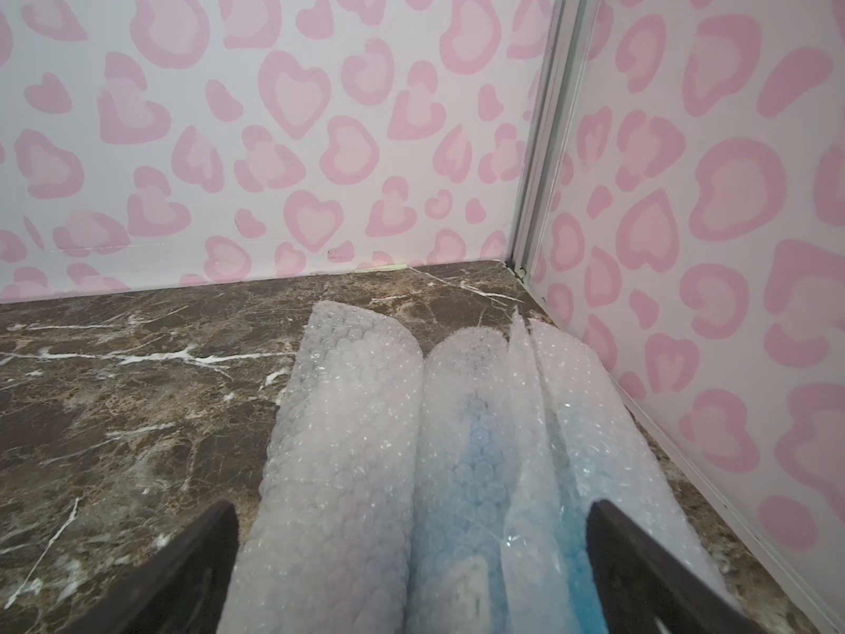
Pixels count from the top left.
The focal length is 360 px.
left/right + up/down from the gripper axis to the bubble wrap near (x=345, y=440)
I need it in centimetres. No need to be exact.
left 3 cm, then down 4 cm

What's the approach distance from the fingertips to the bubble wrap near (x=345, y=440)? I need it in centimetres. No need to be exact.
7 cm

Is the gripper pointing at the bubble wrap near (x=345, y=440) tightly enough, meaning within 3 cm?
no

